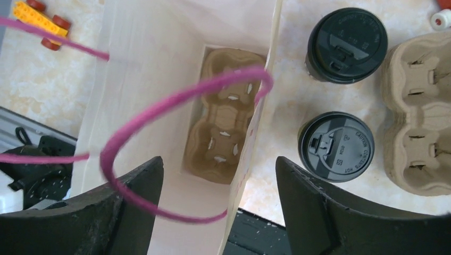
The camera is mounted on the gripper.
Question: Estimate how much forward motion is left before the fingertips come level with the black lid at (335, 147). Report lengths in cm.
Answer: 8.3 centimetres

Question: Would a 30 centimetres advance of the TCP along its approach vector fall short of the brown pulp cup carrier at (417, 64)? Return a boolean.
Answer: False

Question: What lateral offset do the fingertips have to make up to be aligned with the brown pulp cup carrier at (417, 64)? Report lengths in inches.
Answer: Right by 11.1 inches

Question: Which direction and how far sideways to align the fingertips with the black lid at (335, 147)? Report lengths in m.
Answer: Right by 0.139 metres

